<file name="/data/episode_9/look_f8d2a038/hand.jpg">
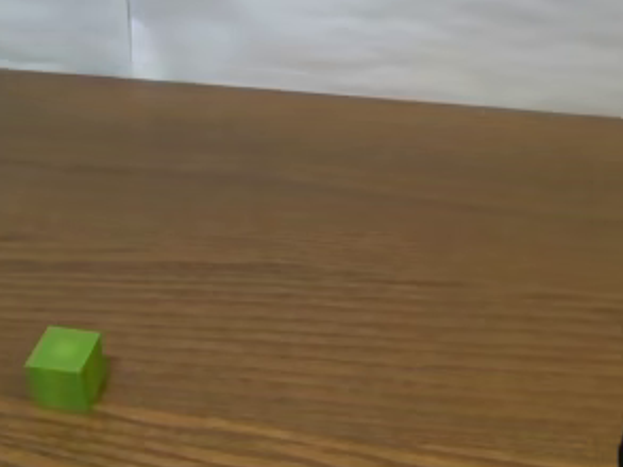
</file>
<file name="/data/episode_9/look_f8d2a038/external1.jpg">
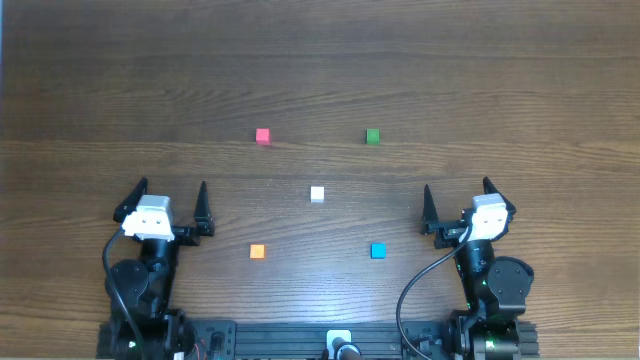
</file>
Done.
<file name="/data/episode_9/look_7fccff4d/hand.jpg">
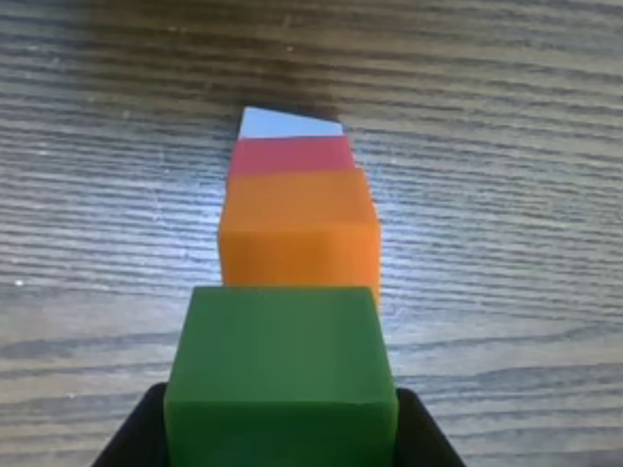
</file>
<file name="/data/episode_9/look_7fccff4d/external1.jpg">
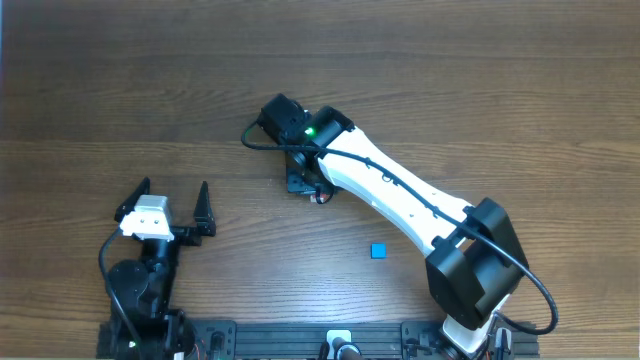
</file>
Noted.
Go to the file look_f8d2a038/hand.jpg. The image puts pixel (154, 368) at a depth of 34.0 cm.
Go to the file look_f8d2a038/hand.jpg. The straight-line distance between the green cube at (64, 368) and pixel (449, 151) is 35.2 cm.
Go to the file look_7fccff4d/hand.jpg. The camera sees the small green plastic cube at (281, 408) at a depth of 8.1 cm.
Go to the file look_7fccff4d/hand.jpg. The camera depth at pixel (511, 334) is 21.1 cm.
